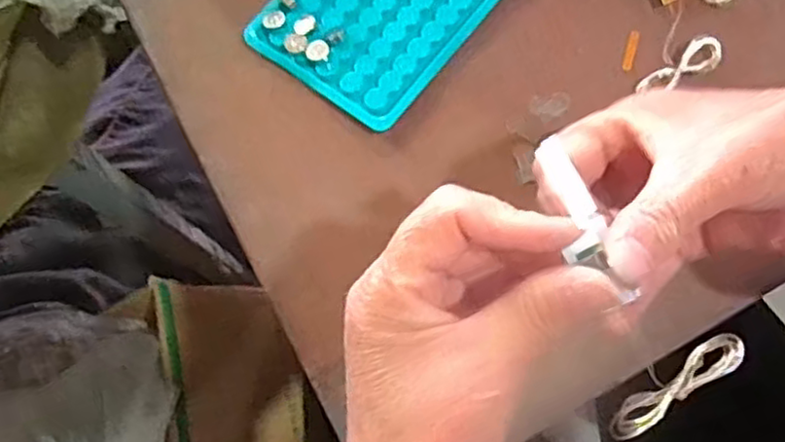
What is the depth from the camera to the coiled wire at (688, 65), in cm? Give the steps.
Opposite edges: (635, 88), (722, 48)
Actual size across the line of sight: about 4.6 cm
Size in the image = sqrt((722 - 635)^2 + (88 - 48)^2) = 96 px
Focal length: about 700 px
Depth = focal length * actual size / size in the image = 700 * 4.6 / 96 = 33.5 cm
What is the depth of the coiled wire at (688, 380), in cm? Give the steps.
Opposite edges: (609, 428), (740, 337)
Actual size across the line of sight: about 5.0 cm
Size in the image = sqrt((740 - 609)^2 + (428 - 337)^2) = 160 px
Depth = focal length * actual size / size in the image = 700 * 5.0 / 160 = 21.9 cm
